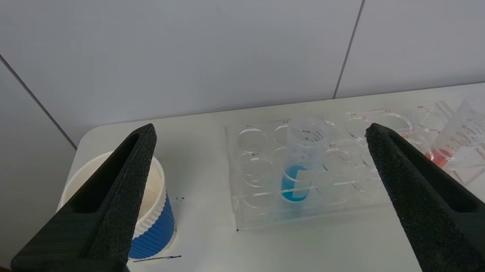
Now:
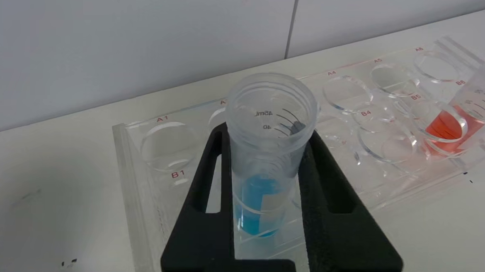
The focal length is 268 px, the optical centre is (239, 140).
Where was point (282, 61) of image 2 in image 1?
[330, 100]
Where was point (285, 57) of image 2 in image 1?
[333, 97]
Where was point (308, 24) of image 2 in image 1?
[351, 76]
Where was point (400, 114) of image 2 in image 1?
hidden
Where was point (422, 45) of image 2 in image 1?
[450, 101]
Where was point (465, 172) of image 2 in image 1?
hidden
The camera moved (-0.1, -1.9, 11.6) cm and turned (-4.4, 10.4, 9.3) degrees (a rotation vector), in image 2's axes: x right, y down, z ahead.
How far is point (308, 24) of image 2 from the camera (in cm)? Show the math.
Match in image 1: (351, 76)
Lens distortion: small
With the camera's turn undone = (351, 76) rotated by (4.4, -10.4, -9.3) degrees = (287, 45)
Disparity in x = 287 - 308 = -21 px
Pixels from centre = 287 - 239 = 48 px
Depth = (focal length × move right - pixels from centre × move ahead) / disparity = (268 × (-0.1) - 48 × 11.6) / (-21) = (-26.8 - 556.8) / (-21) = -583.6 / (-21) = 27.8 cm
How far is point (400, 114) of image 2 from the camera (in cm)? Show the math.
Match in image 1: hidden, so can't triangulate
Estimated depth ≈ 23.0 cm
